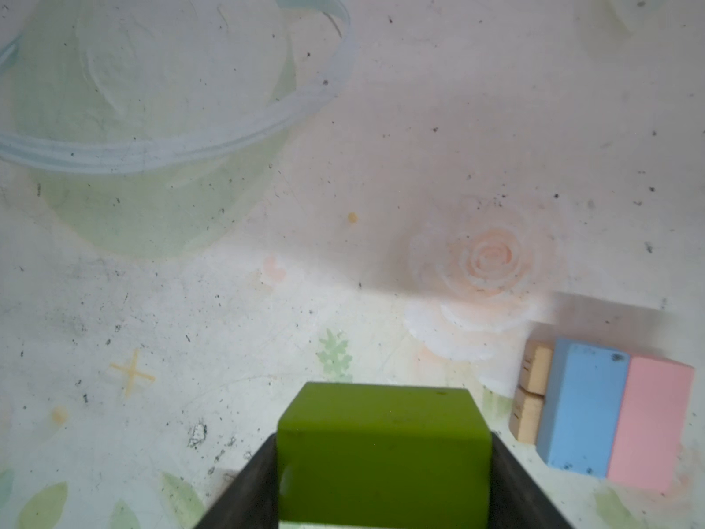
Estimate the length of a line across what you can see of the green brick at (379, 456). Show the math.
True span ≈ 5.9 cm
Opposite edges: (277, 452), (490, 461)
Span in pixels = sqrt((490 - 277)^2 + (461 - 452)^2) = 213 px
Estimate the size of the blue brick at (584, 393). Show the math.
True span ≈ 6.0 cm
Opposite edges: (569, 470), (594, 345)
Span in pixels = sqrt((594 - 569)^2 + (470 - 345)^2) = 127 px
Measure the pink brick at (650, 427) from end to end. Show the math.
True span ≈ 6.1 cm
Opposite edges: (638, 487), (664, 358)
Span in pixels = sqrt((664 - 638)^2 + (487 - 358)^2) = 132 px
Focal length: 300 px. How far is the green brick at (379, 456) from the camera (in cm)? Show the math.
Depth = focal length * true span / span in pixels = 300 * 5.9 / 213 = 8.3 cm
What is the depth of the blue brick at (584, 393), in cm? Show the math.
Depth = focal length * true span / span in pixels = 300 * 6.0 / 127 = 14.2 cm
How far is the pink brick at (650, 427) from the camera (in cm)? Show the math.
Depth = focal length * true span / span in pixels = 300 * 6.1 / 132 = 13.9 cm
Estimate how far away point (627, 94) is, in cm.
16.7
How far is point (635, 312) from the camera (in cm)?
17.0
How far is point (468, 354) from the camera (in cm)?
18.0
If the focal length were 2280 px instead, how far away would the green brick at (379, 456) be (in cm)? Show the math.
Depth = focal length * true span / span in pixels = 2280 * 5.9 / 213 = 63.2 cm
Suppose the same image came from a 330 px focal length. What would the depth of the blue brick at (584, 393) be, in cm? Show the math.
Depth = focal length * true span / span in pixels = 330 * 6.0 / 127 = 15.6 cm
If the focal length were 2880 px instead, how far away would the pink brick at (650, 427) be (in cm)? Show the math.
Depth = focal length * true span / span in pixels = 2880 * 6.1 / 132 = 133.1 cm
